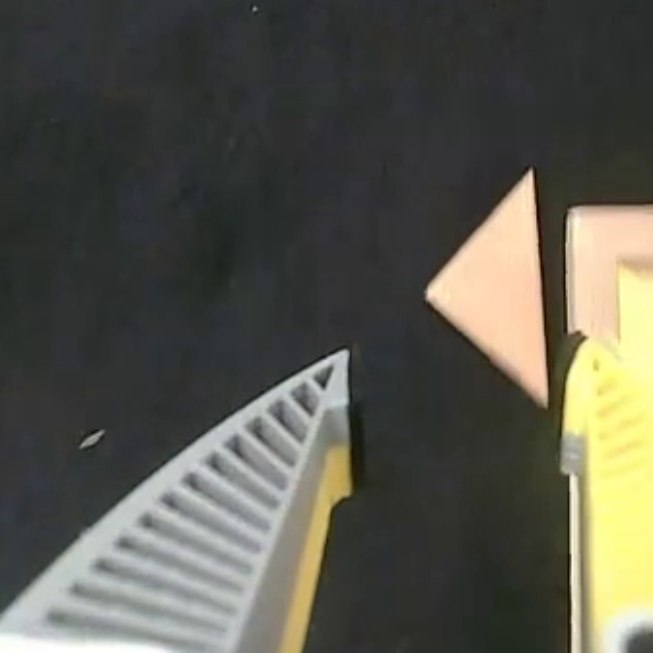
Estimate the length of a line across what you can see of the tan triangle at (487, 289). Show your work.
Physical size ≈ 2.4 cm
Opposite edges: (426, 292), (540, 287)
Size in the image = √((540 − 426)² + (292 − 287)²) = 114 px
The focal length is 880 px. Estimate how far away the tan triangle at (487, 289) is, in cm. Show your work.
Depth = focal length × physical size / size in the image = 880 × 2.4 / 114 = 18.5 cm
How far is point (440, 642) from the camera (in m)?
0.183
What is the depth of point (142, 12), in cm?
18.7
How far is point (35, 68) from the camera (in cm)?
18.5
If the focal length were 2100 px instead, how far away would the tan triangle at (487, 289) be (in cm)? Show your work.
Depth = focal length × physical size / size in the image = 2100 × 2.4 / 114 = 44.2 cm
